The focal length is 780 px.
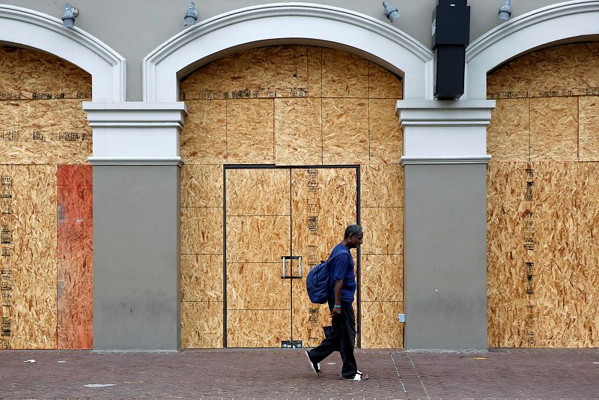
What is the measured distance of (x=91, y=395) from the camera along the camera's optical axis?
812cm

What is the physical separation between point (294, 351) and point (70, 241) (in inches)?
143

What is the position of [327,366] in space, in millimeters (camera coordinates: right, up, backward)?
(349, -2070, -9750)

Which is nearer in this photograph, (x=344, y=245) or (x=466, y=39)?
(x=344, y=245)

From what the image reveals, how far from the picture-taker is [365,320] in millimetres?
11445

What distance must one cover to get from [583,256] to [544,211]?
33.7 inches

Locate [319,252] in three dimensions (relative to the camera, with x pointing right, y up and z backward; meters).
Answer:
(0.29, -0.76, -11.41)

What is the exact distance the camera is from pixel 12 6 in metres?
11.0

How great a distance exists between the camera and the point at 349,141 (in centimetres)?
1151

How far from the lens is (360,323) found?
37.6 ft

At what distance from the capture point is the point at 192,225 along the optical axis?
1150cm

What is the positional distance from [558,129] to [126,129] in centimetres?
624

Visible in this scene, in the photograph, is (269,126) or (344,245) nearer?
(344,245)

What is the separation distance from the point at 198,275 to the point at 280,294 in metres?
1.24

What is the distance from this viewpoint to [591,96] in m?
11.5

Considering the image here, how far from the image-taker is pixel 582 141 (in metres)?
11.4

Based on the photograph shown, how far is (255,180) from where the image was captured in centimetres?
1147

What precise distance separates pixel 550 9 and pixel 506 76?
3.70ft

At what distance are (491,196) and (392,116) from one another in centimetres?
185

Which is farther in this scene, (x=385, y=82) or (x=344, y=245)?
(x=385, y=82)

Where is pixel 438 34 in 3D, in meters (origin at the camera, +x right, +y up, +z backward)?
(1.88, 2.24, -10.64)
